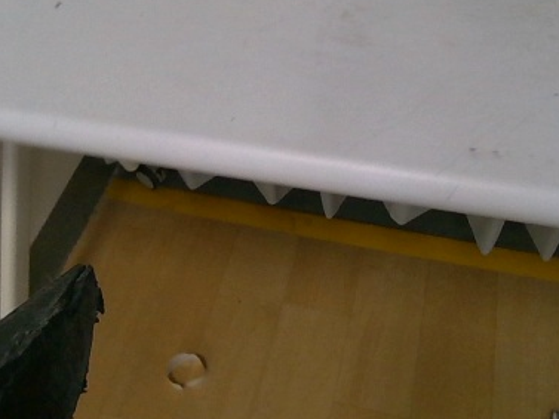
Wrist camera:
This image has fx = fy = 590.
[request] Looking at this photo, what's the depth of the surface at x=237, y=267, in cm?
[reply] 120.6 cm
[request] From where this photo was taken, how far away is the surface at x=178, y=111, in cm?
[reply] 31.5 cm
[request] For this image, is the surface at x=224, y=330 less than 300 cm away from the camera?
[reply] Yes
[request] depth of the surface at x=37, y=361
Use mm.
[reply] 80 mm
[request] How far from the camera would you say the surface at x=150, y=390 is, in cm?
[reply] 106.4 cm
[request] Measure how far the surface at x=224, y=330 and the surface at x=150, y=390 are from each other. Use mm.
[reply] 168 mm
